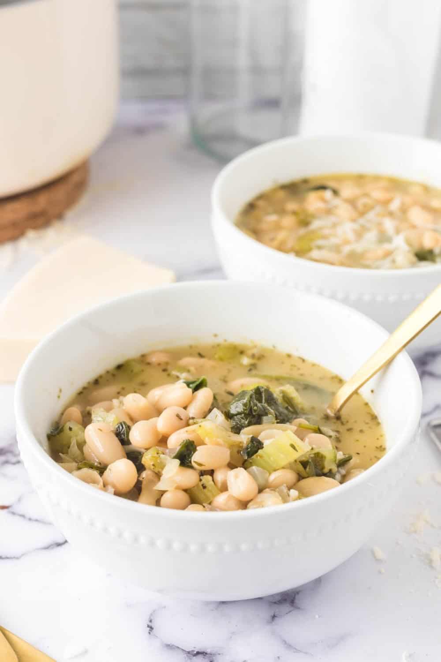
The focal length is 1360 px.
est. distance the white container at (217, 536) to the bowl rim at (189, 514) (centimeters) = 1.3
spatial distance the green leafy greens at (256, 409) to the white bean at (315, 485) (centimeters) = 4.5
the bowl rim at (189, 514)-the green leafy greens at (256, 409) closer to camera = bowl rim
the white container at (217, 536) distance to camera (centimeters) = 46.4
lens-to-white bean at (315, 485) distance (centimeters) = 50.3
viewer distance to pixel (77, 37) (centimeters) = 73.6
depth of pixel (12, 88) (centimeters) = 70.9
